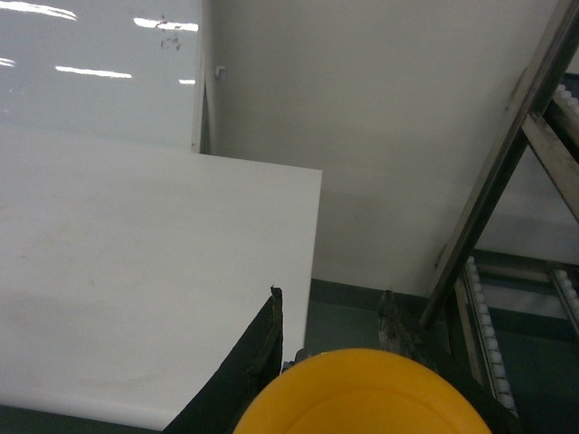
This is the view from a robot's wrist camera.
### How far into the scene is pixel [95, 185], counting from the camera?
580 millimetres

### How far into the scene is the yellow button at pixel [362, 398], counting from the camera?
62 millimetres

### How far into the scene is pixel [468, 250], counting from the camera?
925 millimetres

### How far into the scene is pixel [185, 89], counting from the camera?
676 millimetres

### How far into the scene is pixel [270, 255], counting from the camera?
488 millimetres

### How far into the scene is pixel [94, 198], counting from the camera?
552 millimetres

